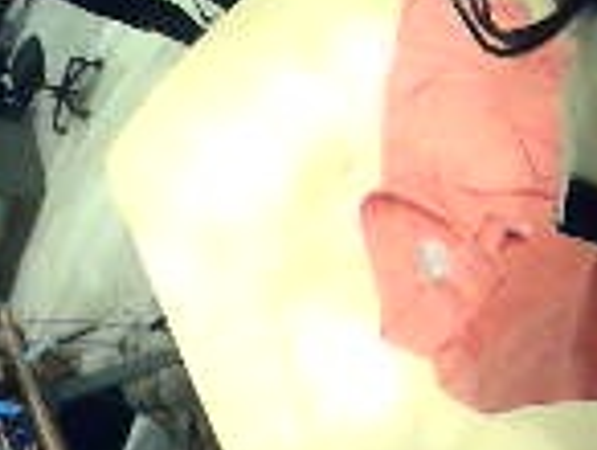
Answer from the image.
Q1. Out of the surface at (231, 415) and the surface at (206, 439), which is closer in?
A1. the surface at (231, 415)

Q2. Find the distance between the surface at (132, 329) and the camera. (Unit: m)
A2. 1.573 metres

Q3. Estimate, in the real 3D scene, the distance from the surface at (300, 190) to the surface at (153, 382). (Unit: m)
A3. 1.573 metres

